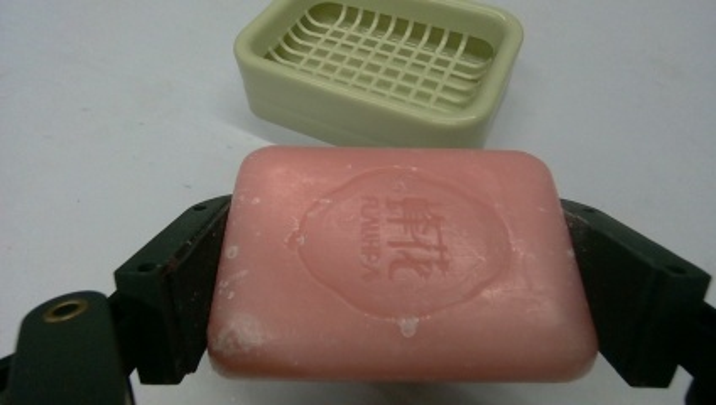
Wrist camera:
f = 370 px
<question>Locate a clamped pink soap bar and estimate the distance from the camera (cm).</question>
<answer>(397, 260), 7.3 cm</answer>
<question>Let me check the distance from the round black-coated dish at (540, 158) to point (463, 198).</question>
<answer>This image doesn't seem to have a round black-coated dish in it.</answer>
